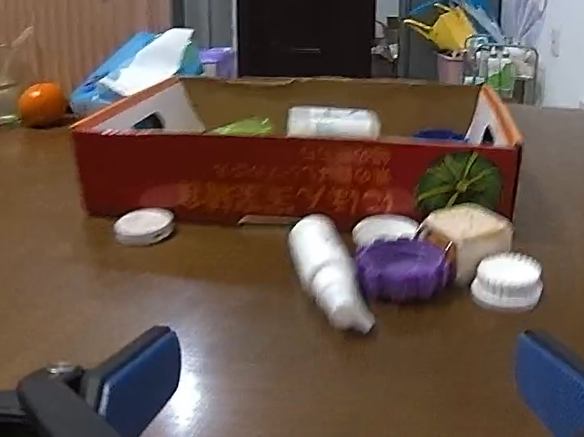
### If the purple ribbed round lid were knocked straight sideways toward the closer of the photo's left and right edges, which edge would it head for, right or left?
right

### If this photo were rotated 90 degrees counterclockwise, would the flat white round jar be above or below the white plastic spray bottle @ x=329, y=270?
below

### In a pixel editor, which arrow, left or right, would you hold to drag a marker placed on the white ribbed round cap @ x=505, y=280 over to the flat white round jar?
left

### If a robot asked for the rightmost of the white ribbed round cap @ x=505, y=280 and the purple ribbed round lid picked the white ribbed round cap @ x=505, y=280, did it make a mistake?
no

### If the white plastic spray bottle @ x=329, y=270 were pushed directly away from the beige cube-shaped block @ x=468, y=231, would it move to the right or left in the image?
left

